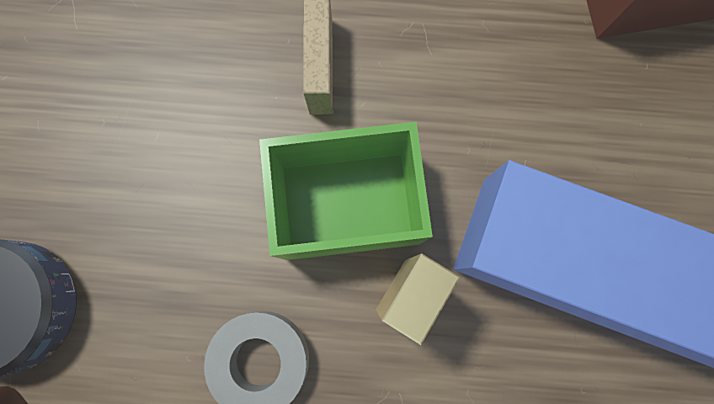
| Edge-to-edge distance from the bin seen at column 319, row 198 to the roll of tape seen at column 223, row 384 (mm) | 35 |
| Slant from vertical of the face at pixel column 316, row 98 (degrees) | 0 |
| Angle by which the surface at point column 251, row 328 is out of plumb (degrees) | 90 |
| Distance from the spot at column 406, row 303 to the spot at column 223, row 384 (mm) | 139 |
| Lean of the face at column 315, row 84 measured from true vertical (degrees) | 90 |
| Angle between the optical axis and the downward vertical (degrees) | 9 |
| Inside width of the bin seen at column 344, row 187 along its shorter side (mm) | 58 |
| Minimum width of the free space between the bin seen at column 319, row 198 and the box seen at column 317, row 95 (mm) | 32 |
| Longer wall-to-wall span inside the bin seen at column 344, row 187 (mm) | 81 |
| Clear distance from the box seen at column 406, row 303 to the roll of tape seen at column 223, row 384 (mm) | 51 |
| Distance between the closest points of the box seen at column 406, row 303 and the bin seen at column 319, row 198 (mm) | 9 |
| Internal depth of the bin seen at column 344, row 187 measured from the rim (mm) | 59 |
